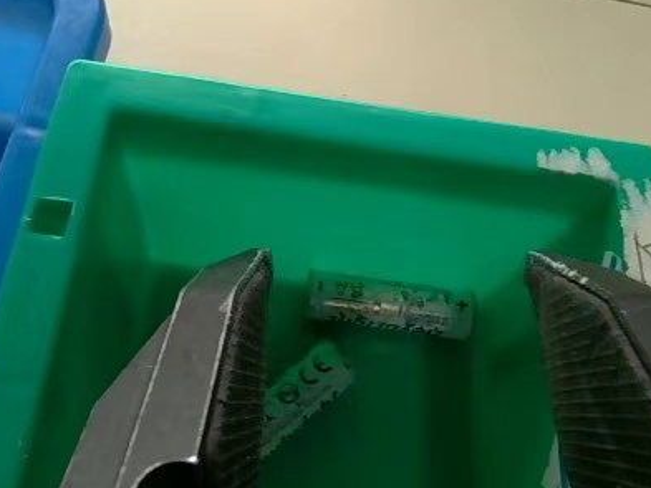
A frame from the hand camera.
The green bin at (267,162) is at a depth of 13.1 centimetres.
From the viewpoint of this photo, the spot at pixel (602,430) is 7.5 centimetres away.
Relative to the camera, the spot at pixel (297,377) sits at a depth of 17.0 centimetres.
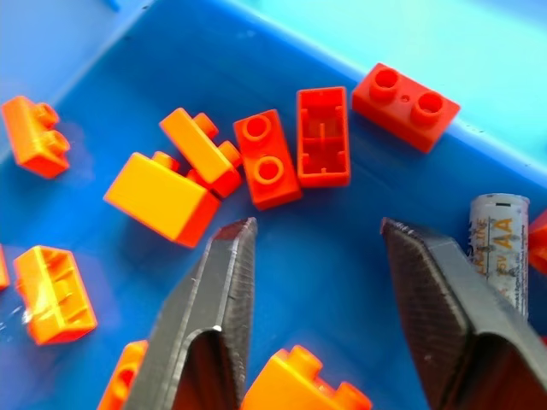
The grey-silver battery at (500,248) is at a depth of 10.0 centimetres.
From the viewpoint of this photo, the spot at pixel (299,37) is 15.2 centimetres away.
Relative to the camera, the spot at pixel (105,237) sits at a depth of 14.2 centimetres.
